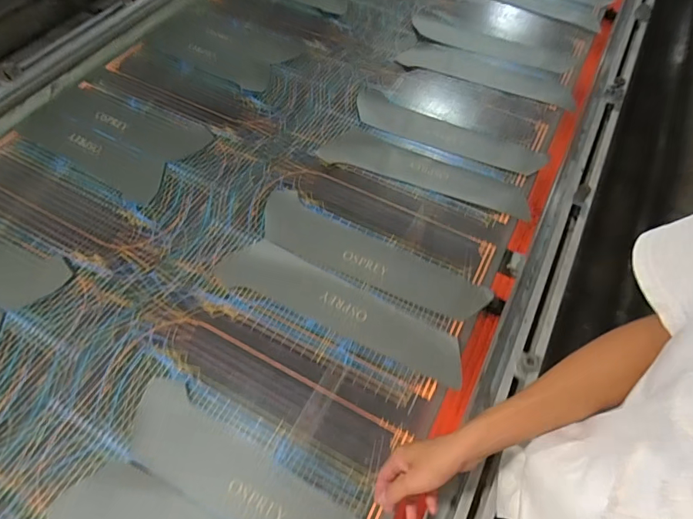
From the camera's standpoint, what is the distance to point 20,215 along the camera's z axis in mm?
852

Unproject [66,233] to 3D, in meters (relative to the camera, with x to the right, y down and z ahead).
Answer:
(-0.523, -0.048, 0.825)

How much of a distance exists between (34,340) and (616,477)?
825mm

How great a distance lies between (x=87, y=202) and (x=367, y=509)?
0.762m

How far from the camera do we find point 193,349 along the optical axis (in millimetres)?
704

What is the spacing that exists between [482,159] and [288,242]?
0.479 m

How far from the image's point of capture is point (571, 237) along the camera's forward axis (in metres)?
0.794

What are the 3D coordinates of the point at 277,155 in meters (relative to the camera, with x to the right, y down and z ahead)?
(-0.146, -0.224, 0.915)

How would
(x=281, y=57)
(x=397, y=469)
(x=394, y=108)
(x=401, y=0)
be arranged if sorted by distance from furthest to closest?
(x=401, y=0) → (x=281, y=57) → (x=394, y=108) → (x=397, y=469)

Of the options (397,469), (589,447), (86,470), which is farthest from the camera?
(86,470)

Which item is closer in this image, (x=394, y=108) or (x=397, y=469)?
(x=397, y=469)

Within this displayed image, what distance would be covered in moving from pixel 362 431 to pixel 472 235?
43.1 centimetres

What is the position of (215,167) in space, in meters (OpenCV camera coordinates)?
(-0.273, -0.194, 0.904)

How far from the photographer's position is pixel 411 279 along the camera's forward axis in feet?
2.520

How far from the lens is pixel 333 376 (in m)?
0.674

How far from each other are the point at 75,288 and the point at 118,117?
0.430m

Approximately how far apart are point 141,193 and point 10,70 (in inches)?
19.33

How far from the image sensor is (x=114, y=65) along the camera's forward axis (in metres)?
1.077

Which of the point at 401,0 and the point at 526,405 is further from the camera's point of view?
the point at 401,0

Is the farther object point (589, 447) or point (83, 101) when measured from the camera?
point (83, 101)

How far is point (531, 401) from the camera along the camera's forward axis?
1.468 ft

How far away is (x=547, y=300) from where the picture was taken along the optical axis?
28.29 inches

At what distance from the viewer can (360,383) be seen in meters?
0.667
